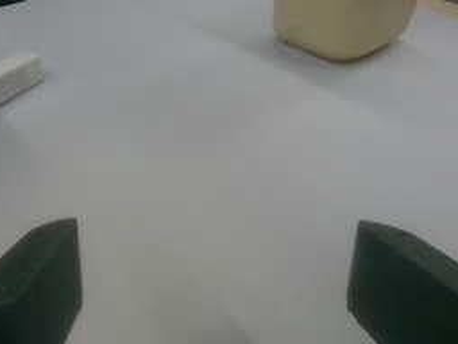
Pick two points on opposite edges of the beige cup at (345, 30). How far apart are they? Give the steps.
Actual size ≈ 9.1 cm
Edges: (276, 30), (403, 30)
Apparent size = 403 - 276 = 127 px
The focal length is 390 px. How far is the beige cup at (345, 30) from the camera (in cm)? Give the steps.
Distance from the camera = focal length · actual size / apparent size = 390 · 9.1 / 127 = 27.9 cm
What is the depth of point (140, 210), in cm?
19.5
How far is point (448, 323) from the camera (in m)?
0.068
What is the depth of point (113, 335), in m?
0.150
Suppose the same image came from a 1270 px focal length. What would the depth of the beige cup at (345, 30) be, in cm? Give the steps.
Distance from the camera = focal length · actual size / apparent size = 1270 · 9.1 / 127 = 91.0 cm
